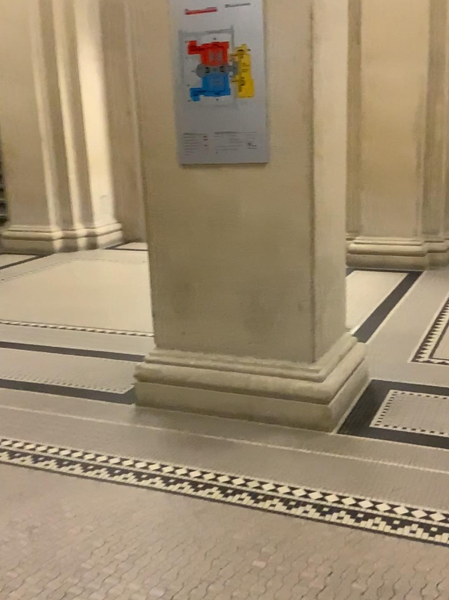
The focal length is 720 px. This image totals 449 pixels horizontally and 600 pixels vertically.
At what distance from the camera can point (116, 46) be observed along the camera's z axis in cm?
335

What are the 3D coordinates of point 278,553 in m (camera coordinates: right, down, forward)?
(0.17, 0.81, 2.30)

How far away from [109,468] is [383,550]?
1.17 meters

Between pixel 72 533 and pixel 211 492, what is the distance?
531 mm

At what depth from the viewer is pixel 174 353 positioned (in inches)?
137

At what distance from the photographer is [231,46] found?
9.89 ft

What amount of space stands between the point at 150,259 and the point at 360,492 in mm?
1465

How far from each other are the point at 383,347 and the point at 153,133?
1914mm

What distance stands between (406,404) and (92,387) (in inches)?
64.3

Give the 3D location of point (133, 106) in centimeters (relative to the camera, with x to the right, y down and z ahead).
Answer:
(-42, -88, 331)

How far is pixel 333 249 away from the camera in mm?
3472

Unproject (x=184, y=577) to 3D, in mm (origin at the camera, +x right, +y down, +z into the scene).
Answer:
(-123, 849, 2202)

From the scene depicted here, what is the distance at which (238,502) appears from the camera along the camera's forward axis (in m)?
2.62

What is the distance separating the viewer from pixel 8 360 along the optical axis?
14.1 ft

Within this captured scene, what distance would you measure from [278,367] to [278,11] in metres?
1.52

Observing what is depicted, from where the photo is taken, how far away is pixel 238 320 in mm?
3329

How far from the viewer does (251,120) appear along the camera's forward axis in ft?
10.0

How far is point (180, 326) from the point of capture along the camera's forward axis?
346 centimetres
